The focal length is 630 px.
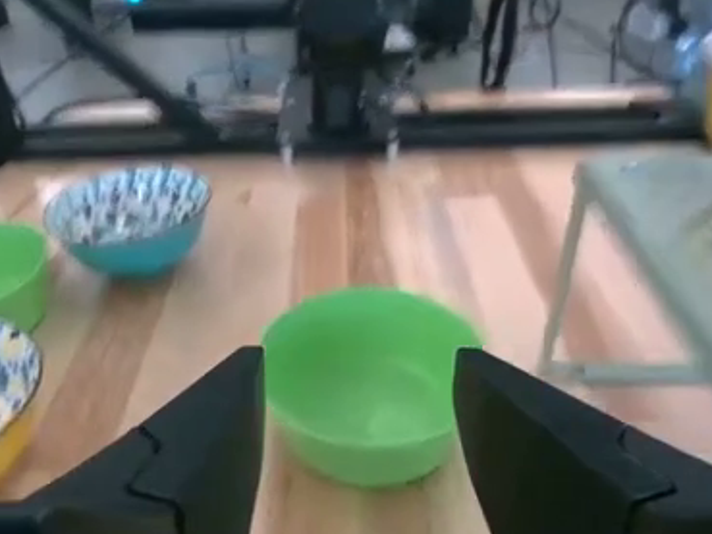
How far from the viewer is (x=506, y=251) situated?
19.66 inches

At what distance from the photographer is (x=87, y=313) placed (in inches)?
16.89

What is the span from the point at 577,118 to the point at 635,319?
1.119ft

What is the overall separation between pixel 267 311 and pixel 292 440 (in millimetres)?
143

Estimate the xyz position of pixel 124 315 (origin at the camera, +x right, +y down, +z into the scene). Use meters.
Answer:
(-0.162, 0.034, 0.427)

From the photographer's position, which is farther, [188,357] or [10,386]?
[188,357]

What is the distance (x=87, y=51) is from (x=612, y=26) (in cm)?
338.1

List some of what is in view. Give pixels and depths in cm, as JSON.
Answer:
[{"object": "green bowl", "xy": [367, 376], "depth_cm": 37.5}]

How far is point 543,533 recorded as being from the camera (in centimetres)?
7.9

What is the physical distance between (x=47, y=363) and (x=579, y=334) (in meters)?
0.34

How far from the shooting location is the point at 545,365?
38.1 centimetres

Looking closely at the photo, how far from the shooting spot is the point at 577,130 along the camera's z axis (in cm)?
67.6

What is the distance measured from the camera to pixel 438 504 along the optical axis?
0.998ft

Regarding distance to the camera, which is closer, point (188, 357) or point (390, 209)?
point (188, 357)

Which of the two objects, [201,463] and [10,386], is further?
[10,386]

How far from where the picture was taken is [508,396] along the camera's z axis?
8.8cm

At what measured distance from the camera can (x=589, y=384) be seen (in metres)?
0.38

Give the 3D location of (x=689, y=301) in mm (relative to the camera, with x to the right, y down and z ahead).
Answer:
(106, 11, 210)
